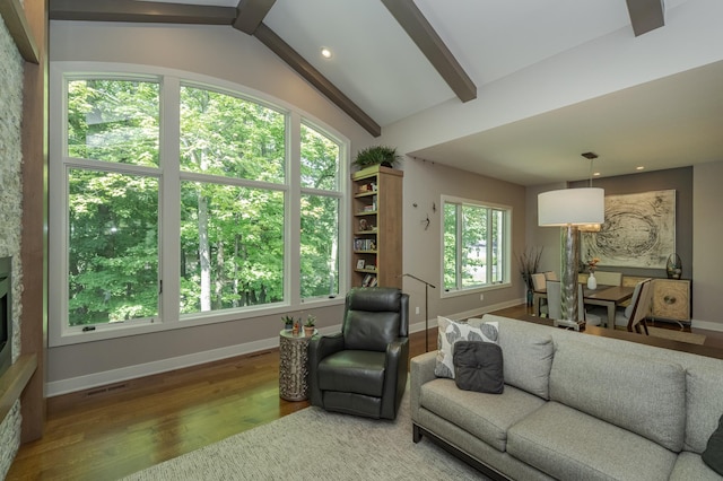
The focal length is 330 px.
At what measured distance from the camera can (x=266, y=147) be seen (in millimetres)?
4367

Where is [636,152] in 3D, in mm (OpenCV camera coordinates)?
(3985, -1268, 4773)

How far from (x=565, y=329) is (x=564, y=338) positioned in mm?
230

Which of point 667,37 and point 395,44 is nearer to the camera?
point 667,37

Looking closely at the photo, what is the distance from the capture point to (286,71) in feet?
14.8

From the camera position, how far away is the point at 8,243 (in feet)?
6.89

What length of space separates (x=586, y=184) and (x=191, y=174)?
7328mm

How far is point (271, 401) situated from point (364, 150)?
3.80m

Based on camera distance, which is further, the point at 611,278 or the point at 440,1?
the point at 611,278

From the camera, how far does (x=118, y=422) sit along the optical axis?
2568 millimetres

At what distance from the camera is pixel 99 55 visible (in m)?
3.22

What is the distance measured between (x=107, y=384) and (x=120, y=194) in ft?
6.19

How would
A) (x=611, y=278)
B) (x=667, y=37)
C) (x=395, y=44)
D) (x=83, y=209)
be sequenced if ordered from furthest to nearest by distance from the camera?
(x=611, y=278) > (x=395, y=44) > (x=83, y=209) > (x=667, y=37)

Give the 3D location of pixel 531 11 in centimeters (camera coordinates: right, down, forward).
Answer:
(154, -207, 298)

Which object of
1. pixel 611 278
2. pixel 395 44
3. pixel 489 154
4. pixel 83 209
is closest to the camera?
pixel 83 209

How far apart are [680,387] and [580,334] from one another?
611mm

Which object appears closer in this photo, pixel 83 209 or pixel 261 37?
pixel 83 209

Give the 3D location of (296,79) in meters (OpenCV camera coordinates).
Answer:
(-0.91, -2.25, 4.61)

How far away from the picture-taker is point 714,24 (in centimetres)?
246

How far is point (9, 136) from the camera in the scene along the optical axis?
2.09 metres

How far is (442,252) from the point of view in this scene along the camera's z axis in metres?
5.72

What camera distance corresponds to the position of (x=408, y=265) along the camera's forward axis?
518 centimetres

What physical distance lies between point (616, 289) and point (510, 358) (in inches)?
146
